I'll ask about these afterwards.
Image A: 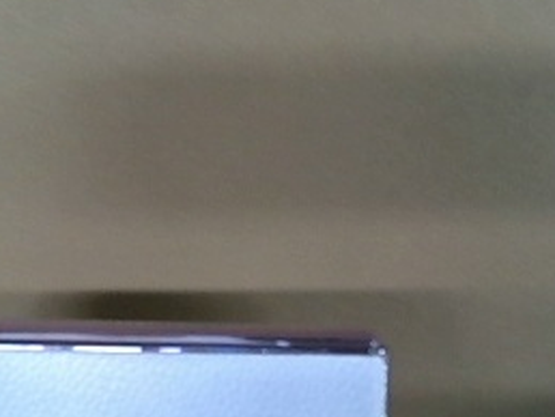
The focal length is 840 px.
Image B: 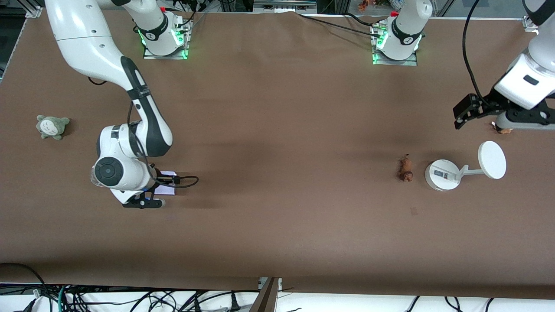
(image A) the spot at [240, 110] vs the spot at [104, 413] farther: the spot at [240, 110]
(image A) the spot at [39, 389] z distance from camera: 132 mm
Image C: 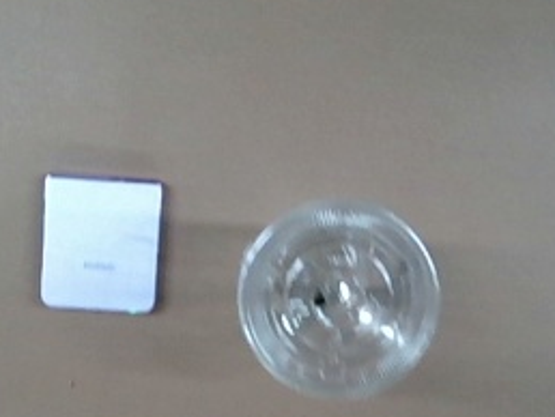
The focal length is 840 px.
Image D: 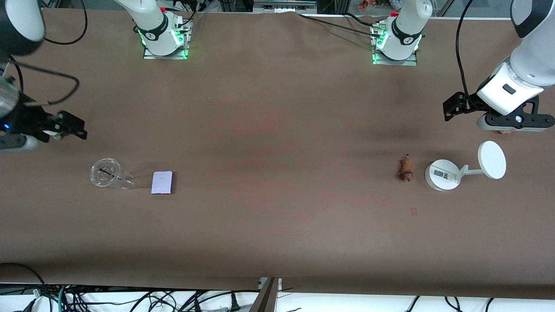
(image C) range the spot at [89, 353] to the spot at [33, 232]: 89 mm
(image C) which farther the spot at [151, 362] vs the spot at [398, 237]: the spot at [151, 362]
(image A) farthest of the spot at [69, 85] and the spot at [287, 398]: the spot at [69, 85]
